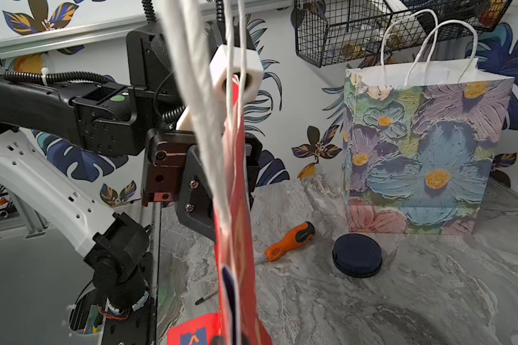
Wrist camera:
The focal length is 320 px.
[request] Quick check: is the dark round lid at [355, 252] less than 10cm wide?
Options: No | Yes
[reply] Yes
[request] Measured from the camera's view, what's the offset of the dark round lid at [355, 252] from the bag at [425, 116] in left/right, up/down and forward/back?
Options: right 9cm, up 21cm, forward 6cm | left 9cm, down 21cm, forward 6cm | left 9cm, up 21cm, forward 6cm | right 9cm, down 21cm, forward 6cm
[reply] left 9cm, down 21cm, forward 6cm
